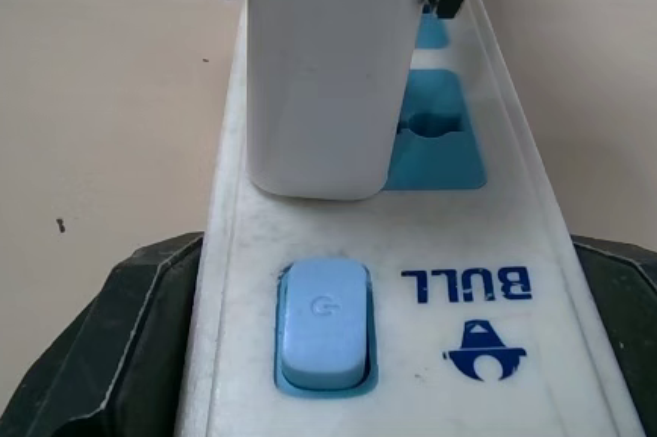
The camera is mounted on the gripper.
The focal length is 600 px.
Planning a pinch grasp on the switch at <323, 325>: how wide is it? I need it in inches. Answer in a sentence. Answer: I'd put it at 0.4 in.
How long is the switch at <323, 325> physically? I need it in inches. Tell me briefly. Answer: Best guess, 0.7 in.
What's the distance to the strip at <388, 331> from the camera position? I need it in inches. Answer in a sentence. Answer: It's about 3.0 in away.
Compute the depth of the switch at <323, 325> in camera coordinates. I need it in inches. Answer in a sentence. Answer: It's about 2.8 in away.
